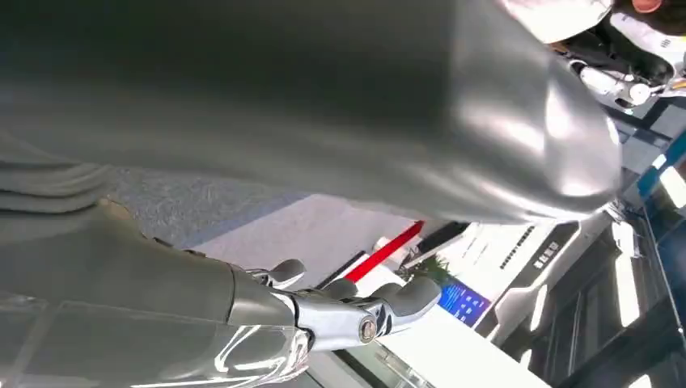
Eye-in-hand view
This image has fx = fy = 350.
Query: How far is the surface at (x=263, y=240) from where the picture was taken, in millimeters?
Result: The camera is 2244 mm from the surface at (x=263, y=240).
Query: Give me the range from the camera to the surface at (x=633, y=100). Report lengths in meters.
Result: About 1.566 m from the camera.
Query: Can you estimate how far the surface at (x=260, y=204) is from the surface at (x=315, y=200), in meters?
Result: It comes to 0.557 m.
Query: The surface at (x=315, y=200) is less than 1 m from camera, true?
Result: no
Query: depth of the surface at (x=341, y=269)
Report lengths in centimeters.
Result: The camera is 388.0 cm from the surface at (x=341, y=269).
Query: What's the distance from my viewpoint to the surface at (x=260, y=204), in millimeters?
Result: Its depth is about 2051 mm.
